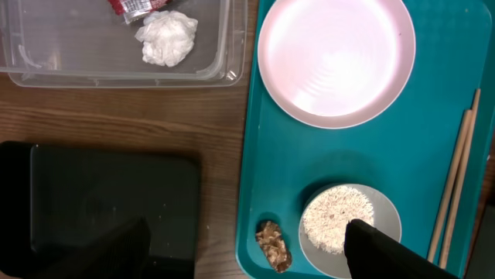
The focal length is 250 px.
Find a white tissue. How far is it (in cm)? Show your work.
Pixel: (167, 32)
Endpoints: (137, 32), (194, 43)
Size in the image = sqrt((194 - 137)**2 + (43 - 32)**2) = 58 px
True size ~ 7.3 cm
Depth = focal length * true size / size in the image = 250 * 7.3 / 58 = 31.5 cm
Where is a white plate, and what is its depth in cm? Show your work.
Pixel: (337, 43)
Endpoints: (259, 64), (413, 64)
Size in the image = 413 - 259 = 154 px
True size ~ 18.6 cm
Depth = focal length * true size / size in the image = 250 * 18.6 / 154 = 30.2 cm
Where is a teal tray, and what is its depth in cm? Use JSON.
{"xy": [389, 154], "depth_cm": 33.1}
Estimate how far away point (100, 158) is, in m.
0.354
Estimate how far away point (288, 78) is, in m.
0.324
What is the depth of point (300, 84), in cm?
32.4
